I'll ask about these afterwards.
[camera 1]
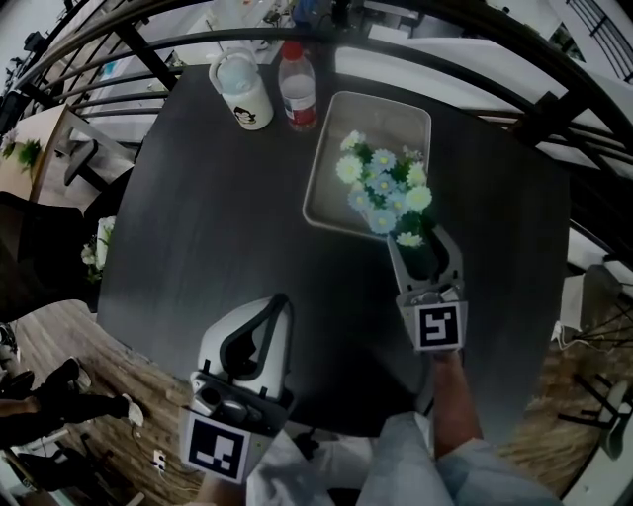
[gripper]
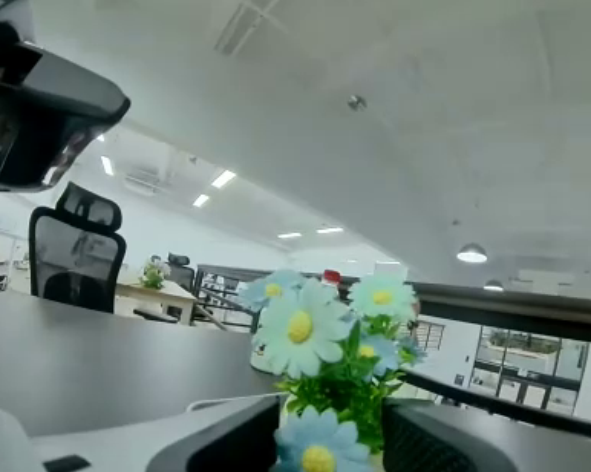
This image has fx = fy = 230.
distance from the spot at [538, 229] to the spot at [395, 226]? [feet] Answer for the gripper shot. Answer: 10.4 ft.
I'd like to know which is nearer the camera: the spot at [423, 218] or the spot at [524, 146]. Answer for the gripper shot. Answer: The spot at [524, 146].
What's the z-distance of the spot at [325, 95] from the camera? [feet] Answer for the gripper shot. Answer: 10.2 ft.
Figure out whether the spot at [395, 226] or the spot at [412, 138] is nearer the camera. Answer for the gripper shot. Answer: The spot at [412, 138].
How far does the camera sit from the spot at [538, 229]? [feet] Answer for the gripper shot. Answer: 11.2 ft.
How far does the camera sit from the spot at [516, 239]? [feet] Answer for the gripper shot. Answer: 13.2 ft.
